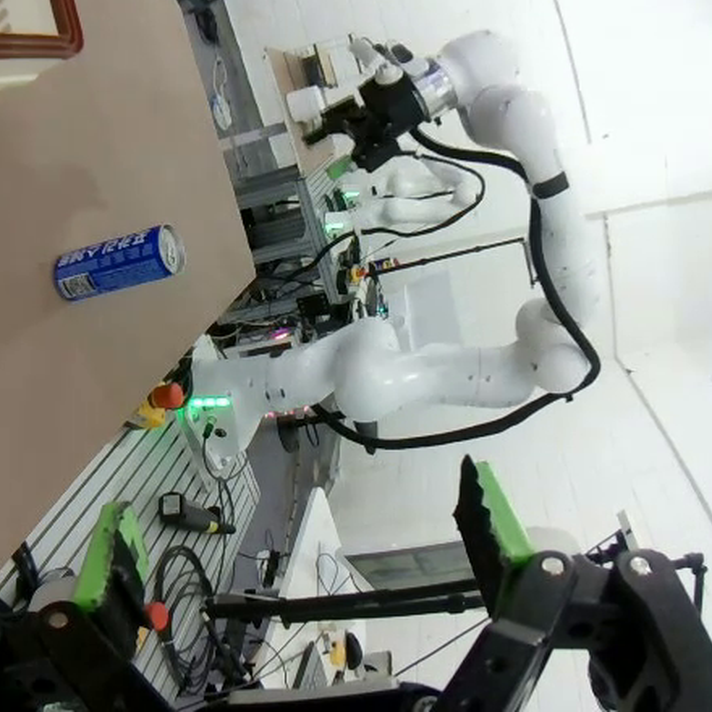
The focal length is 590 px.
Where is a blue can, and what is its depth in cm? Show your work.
Location: (141, 258)
Endpoints: (111, 238), (125, 287)
Size in the image = √((125 − 111)² + (287 − 238)²) = 51 px
Physical size ≈ 5.0 cm
Depth = focal length × physical size / size in the image = 590 × 5.0 / 51 = 57.8 cm
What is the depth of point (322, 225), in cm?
250.4
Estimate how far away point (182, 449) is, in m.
1.040
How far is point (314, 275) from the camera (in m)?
2.823
